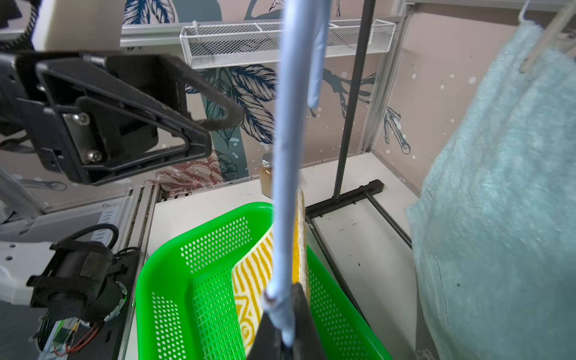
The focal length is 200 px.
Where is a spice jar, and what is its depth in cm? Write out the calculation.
Pixel: (265, 170)
Endpoints: (265, 195), (266, 153)
Size in pixels = √((266 - 265)² + (195 - 153)²) = 42 px
Actual size ≈ 11.6 cm
Distance from the camera = focal length × actual size / size in pixels = 200 × 11.6 / 42 = 55.2 cm
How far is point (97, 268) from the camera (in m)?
0.314
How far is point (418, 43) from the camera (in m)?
0.525
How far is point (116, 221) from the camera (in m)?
0.524
